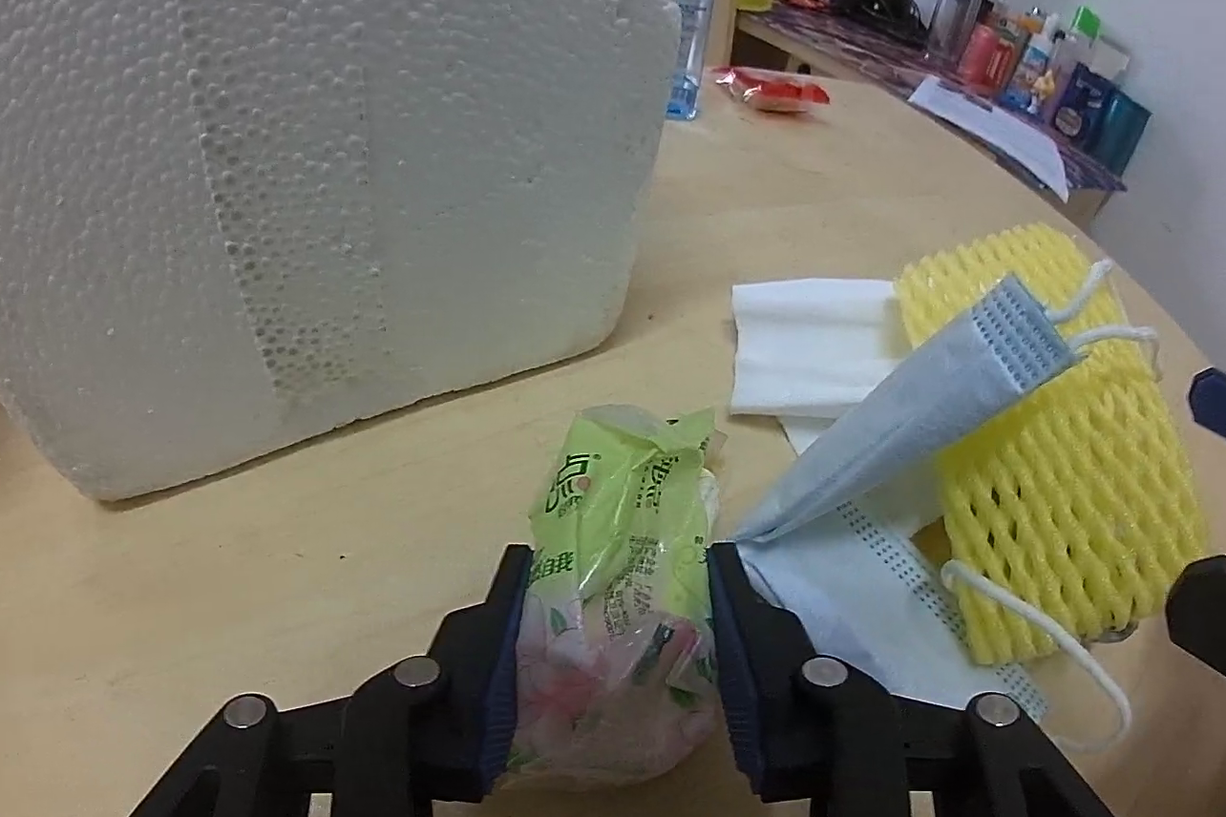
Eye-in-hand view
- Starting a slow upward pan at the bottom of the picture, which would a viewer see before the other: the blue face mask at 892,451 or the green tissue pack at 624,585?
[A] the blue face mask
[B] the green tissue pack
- B
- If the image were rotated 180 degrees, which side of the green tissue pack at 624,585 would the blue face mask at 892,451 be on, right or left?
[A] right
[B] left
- B
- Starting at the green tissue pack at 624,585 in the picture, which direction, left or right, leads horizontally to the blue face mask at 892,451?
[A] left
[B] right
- B
